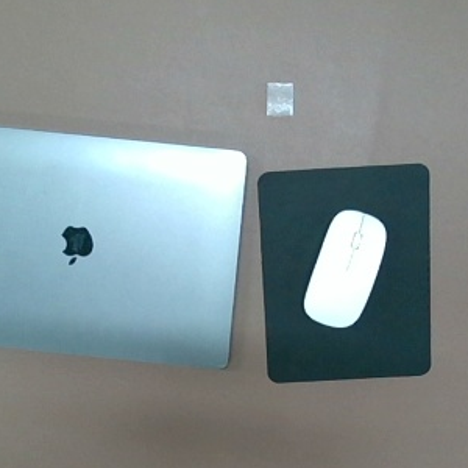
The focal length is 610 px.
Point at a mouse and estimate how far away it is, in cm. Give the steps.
Pixel: (340, 286)
Edges: (327, 324), (365, 212)
Size in the image = √((365 − 327)² + (324 − 212)²) = 118 px
Physical size ≈ 11.4 cm
Depth = focal length × physical size ÷ size in the image = 610 × 11.4 ÷ 118 = 58.9 cm
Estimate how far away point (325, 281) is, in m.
0.59
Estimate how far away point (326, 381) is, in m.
0.61
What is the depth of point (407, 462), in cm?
62.1
